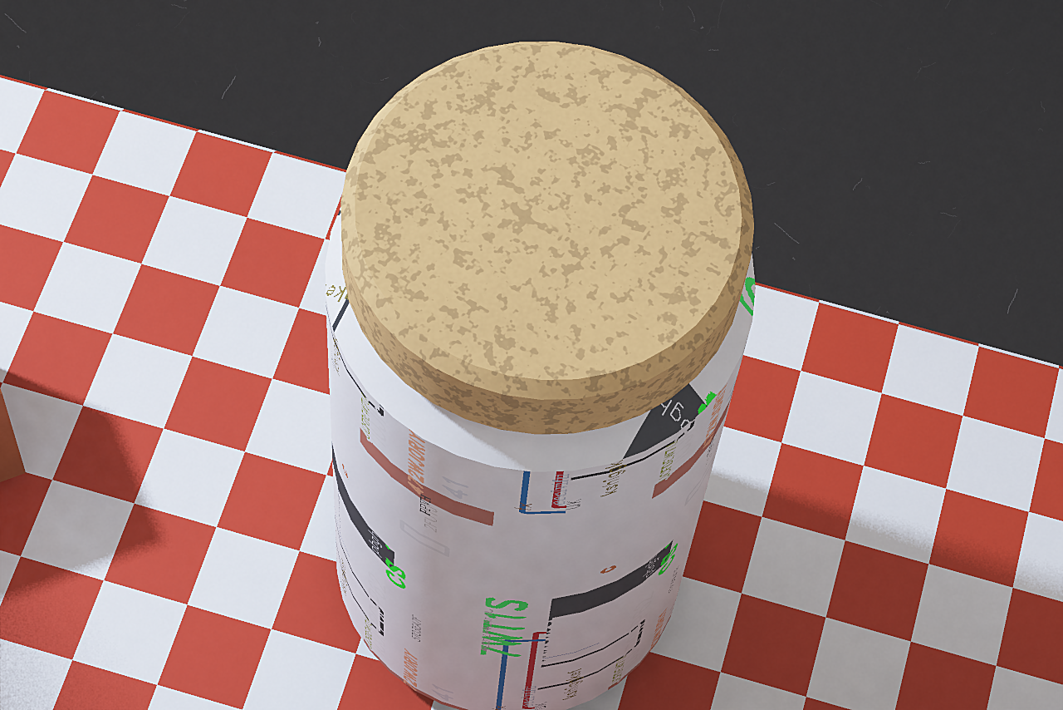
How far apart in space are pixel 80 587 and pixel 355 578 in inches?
2.39

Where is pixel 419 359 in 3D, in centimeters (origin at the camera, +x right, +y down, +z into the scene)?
(-1.5, 0.1, 35.0)

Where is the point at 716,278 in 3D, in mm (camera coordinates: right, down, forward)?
(26, -11, 355)

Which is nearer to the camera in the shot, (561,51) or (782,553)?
(561,51)

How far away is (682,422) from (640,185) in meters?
0.04

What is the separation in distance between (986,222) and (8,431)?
45.31 inches

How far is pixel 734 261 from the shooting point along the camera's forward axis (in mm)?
357

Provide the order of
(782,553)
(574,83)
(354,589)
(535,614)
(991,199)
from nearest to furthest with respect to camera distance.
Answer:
(574,83) < (535,614) < (354,589) < (782,553) < (991,199)

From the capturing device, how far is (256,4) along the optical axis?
159.2cm

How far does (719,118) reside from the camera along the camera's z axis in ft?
5.16

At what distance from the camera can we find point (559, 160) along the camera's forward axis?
0.36 meters

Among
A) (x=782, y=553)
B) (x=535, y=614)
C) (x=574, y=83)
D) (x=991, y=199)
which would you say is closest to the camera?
(x=574, y=83)

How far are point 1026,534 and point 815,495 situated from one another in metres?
0.04

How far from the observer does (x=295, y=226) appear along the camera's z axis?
1.661ft

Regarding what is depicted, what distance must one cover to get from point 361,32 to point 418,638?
3.882 ft

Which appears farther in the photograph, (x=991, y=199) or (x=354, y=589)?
(x=991, y=199)

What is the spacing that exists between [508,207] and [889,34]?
1.28m

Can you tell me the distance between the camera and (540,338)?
0.35 m

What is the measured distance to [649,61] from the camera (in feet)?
5.21

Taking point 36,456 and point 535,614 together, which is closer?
point 535,614

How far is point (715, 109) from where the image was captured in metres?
1.57

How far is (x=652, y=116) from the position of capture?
0.37 metres

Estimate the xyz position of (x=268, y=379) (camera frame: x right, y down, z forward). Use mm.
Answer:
(-51, 5, 491)
